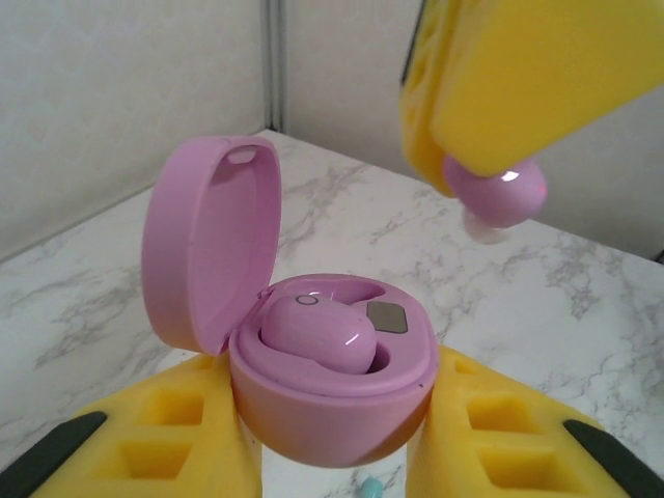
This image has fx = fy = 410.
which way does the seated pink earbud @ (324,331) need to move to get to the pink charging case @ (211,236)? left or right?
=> Left.
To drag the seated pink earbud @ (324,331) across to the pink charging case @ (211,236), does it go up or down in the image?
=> Up.
